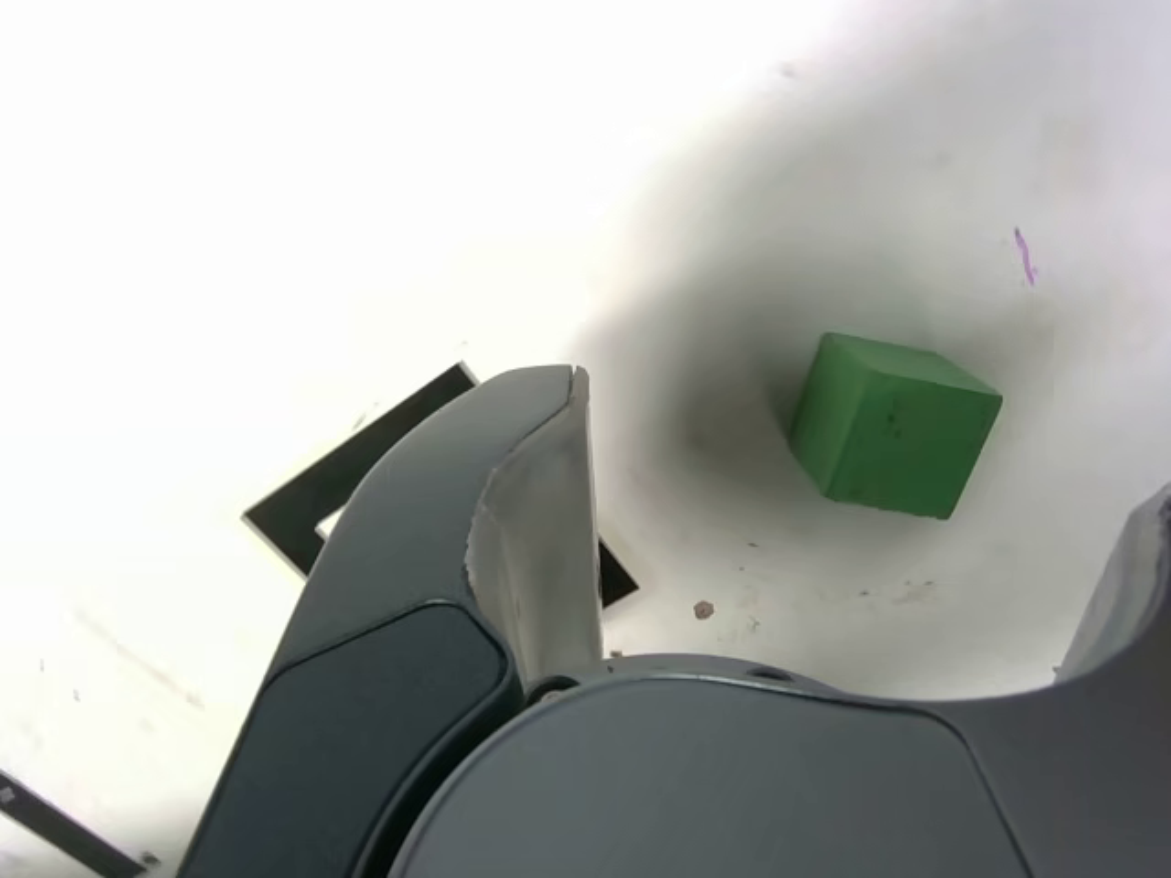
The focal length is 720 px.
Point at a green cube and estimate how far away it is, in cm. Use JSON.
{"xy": [893, 423], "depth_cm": 19.6}
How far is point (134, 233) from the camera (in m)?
0.209
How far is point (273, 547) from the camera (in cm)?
25.4
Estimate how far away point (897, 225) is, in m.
0.213
